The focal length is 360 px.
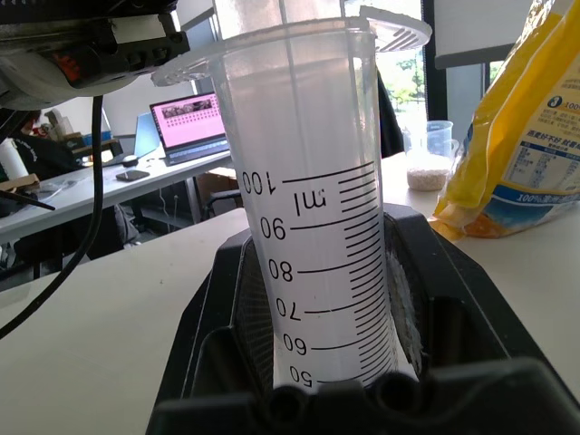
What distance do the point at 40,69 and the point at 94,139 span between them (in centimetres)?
9.1

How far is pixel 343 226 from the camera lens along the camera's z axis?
0.073m

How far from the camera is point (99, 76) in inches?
4.29

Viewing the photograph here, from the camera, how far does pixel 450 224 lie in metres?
0.372

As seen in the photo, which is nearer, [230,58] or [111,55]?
[230,58]

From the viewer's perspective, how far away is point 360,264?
0.254 ft

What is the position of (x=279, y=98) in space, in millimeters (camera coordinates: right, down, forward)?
(-1, -22, 68)

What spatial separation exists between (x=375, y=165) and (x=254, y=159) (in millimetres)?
26

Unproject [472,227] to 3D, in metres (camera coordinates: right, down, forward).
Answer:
(0.195, 0.011, 0.371)

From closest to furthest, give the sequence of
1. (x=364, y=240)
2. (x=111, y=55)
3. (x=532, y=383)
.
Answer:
(x=532, y=383), (x=364, y=240), (x=111, y=55)

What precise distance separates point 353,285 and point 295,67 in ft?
0.152

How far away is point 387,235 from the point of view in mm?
83

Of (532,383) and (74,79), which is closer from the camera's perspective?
(532,383)

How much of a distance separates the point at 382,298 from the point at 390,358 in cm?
1.9

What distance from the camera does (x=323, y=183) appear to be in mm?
71

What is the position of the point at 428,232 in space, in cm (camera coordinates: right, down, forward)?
(2.9, 0.3, 7.3)

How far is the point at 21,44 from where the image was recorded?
4.29 inches

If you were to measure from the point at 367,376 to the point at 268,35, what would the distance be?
0.078 meters

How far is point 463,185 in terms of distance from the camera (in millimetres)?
340

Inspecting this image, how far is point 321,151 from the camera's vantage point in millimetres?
70

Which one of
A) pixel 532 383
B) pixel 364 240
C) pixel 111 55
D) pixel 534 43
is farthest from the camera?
pixel 534 43

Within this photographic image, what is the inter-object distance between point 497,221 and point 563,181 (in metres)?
0.063

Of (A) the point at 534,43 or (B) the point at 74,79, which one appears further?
(A) the point at 534,43
